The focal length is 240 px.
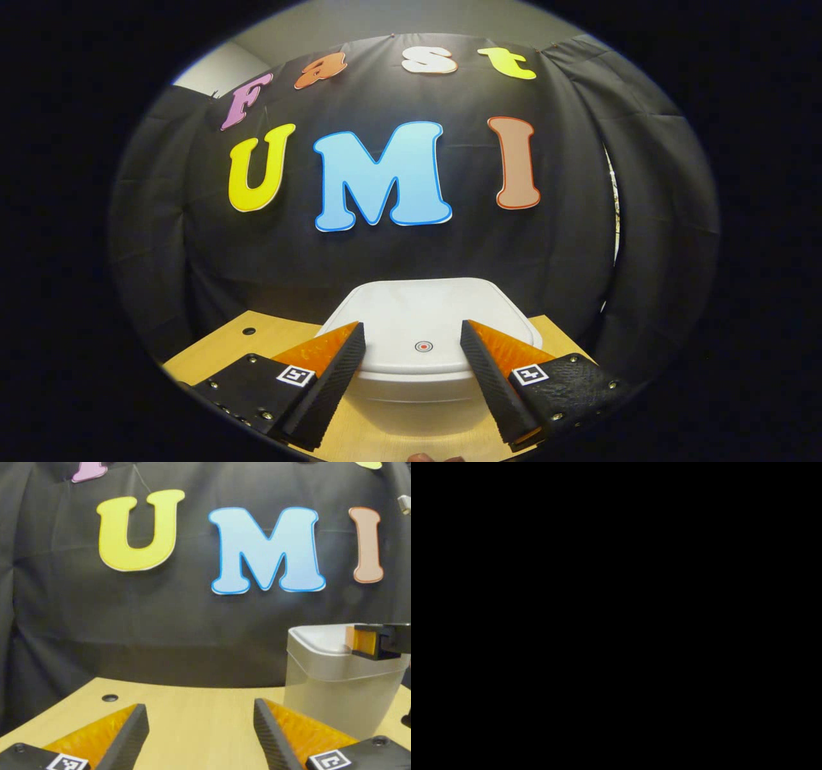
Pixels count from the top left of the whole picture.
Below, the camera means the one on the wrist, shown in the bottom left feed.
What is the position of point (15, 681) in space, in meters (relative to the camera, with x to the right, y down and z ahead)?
(-0.904, 0.375, 0.792)

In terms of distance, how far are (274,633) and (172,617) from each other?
369 mm

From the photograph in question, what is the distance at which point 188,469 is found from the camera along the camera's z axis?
73.1 cm

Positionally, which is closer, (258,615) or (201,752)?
(201,752)

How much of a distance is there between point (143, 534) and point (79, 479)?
500mm

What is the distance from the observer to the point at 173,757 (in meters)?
0.427

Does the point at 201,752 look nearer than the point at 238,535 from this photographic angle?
Yes

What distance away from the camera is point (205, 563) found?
2.536 feet

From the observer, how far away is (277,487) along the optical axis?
73.0 centimetres

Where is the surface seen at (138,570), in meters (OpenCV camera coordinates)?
(-0.236, -0.180, 0.777)

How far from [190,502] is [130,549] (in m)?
0.296

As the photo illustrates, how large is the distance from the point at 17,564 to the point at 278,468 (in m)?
1.227

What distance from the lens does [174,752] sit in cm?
44.7

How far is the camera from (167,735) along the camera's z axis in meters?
0.519

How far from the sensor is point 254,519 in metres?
0.748

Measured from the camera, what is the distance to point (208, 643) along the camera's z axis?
81.0 centimetres

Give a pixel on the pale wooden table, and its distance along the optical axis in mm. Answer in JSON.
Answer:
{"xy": [198, 763], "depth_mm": 408}
